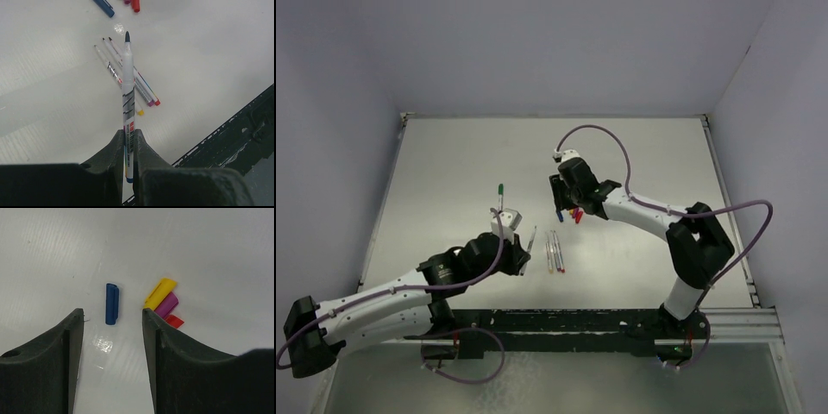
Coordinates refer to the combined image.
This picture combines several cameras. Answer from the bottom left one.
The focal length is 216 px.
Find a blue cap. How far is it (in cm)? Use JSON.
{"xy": [111, 303], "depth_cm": 21.8}
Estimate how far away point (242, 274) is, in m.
0.21
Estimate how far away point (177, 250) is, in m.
0.21
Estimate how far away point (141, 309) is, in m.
0.23
